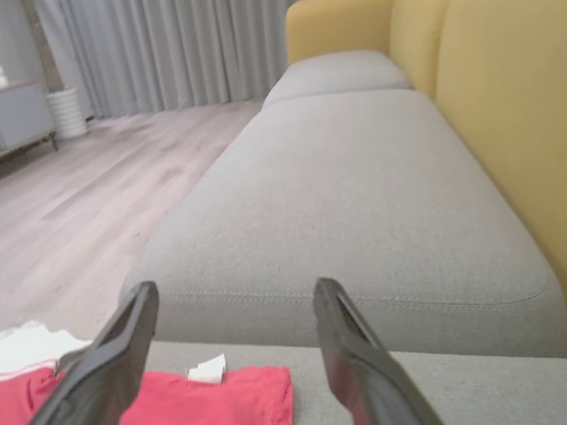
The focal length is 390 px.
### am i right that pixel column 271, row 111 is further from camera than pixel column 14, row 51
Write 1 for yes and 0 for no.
0

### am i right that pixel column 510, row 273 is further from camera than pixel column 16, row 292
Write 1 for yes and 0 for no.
0

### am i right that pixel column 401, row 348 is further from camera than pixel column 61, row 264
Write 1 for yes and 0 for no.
0

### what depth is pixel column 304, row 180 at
67.3cm

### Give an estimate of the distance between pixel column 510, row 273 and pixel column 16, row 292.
127.0cm

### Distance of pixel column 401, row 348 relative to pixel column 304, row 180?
33.4cm

